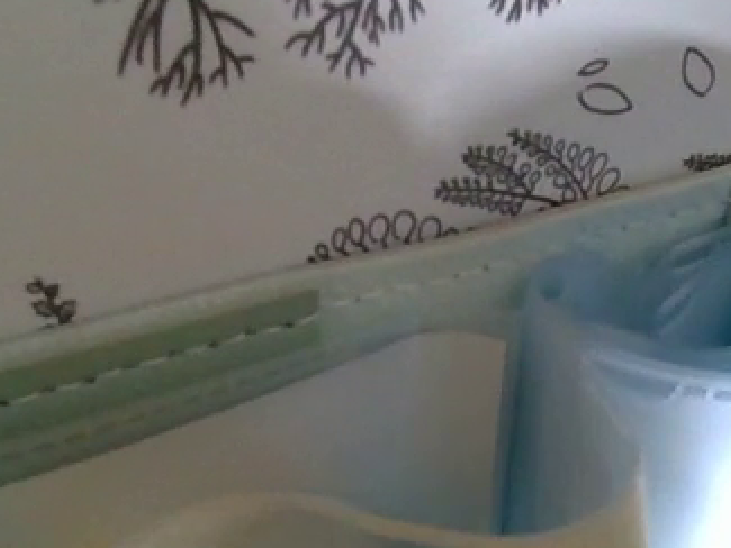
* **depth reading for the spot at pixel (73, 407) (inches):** 2.6
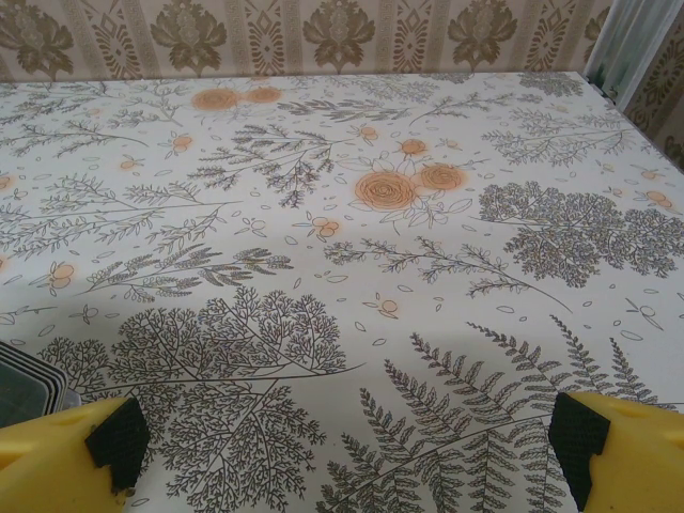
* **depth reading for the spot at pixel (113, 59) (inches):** 15.6
